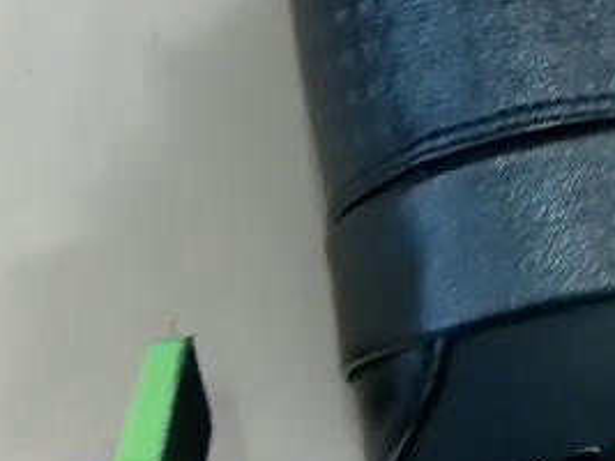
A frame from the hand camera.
Operator: How far apart are the shoe at pixel <519, 8> and point <44, 40> in real space, point to point? Answer in a sentence.
Robot: The straight-line distance between the shoe at pixel <519, 8> and point <44, 40> is 10.7 cm.
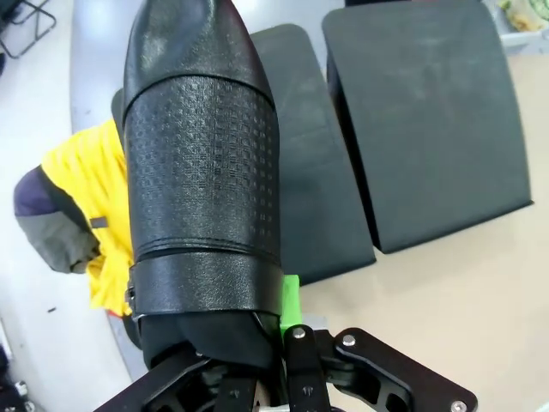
Operator: How far apart are point <26, 202> and point <208, 351> in real space, point to point? Answer in a sentence.
Robot: The straight-line distance between point <26, 202> and point <208, 351> is 75.1 cm.
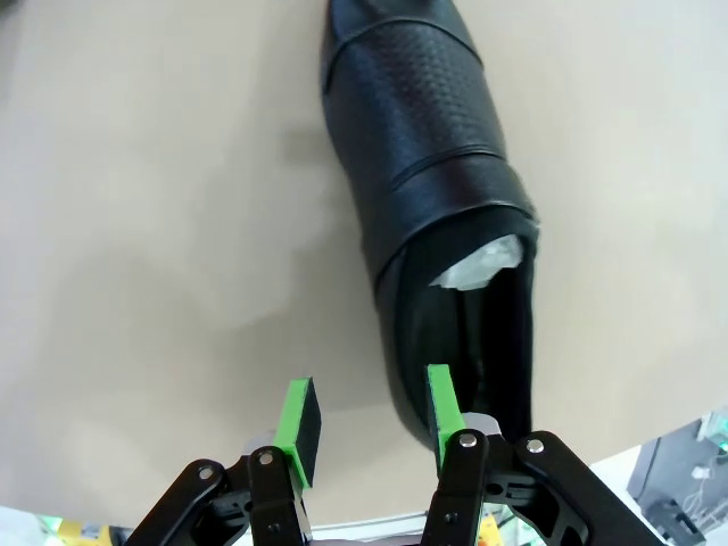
Operator: How far apart are point <50, 24> and the shoe at pixel <432, 216> in real space, point to point? Answer in a sentence.
Robot: The straight-line distance between point <50, 24> and the shoe at pixel <432, 216> is 25.8 cm.
